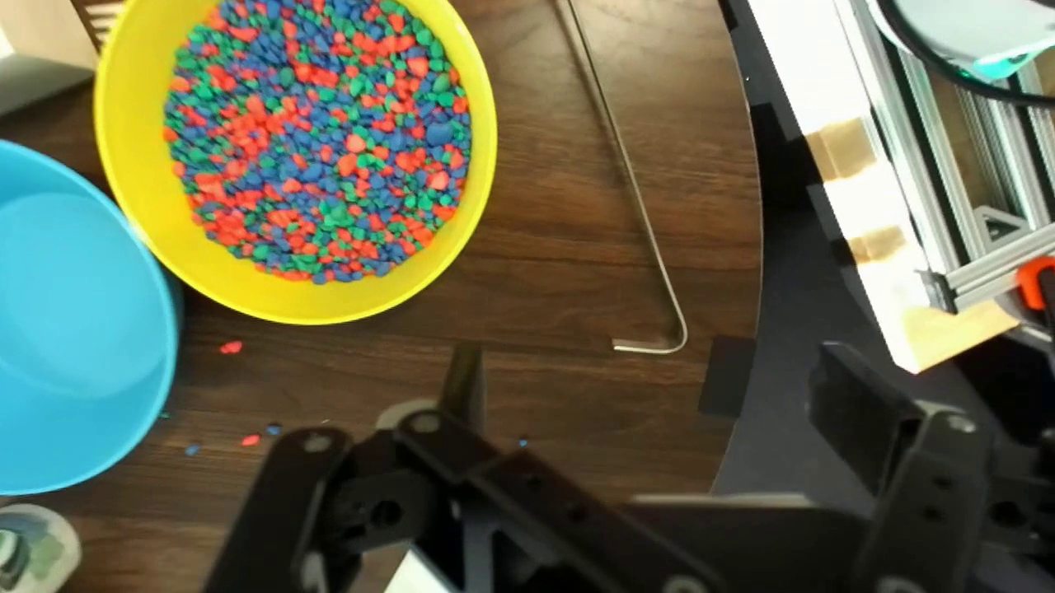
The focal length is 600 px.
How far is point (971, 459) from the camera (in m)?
0.101
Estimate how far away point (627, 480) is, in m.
0.379
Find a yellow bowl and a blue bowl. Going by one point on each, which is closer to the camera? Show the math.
Yellow bowl: at (143, 164), depth ≈ 27.8 cm
Blue bowl: at (83, 312), depth ≈ 34.2 cm
Comparison: 27.8 < 34.2
Closer to the camera: yellow bowl
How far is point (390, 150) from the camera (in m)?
0.294
